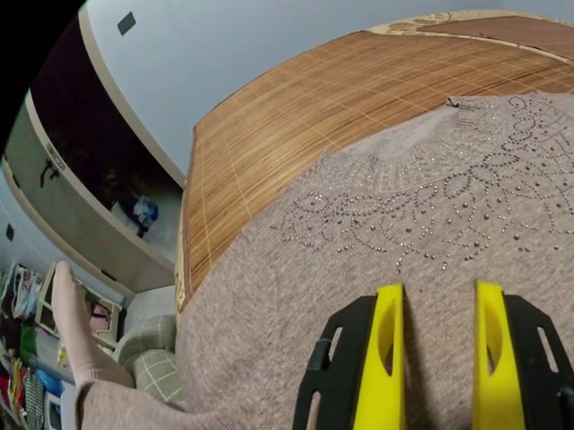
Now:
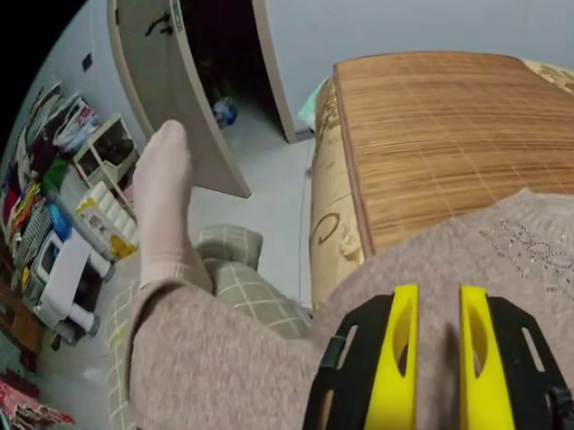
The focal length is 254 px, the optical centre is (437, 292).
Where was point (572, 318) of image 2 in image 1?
[382, 275]
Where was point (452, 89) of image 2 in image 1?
[286, 92]
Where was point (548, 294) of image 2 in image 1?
[341, 258]
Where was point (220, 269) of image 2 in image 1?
[136, 360]
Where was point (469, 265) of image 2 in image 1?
[257, 269]
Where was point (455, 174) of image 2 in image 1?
[262, 177]
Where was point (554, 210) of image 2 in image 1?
[362, 155]
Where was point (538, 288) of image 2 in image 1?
[328, 256]
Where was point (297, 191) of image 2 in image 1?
hidden
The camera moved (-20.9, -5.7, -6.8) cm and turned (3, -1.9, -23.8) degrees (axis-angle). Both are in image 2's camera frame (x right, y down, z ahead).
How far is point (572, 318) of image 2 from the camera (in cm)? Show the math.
Same point in image 1: (382, 275)
Lens distortion: too large to triangulate
Depth ≈ 29.7 cm
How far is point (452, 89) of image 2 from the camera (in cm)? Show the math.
Same point in image 1: (286, 92)
Lens distortion: too large to triangulate
Depth ≈ 65.8 cm
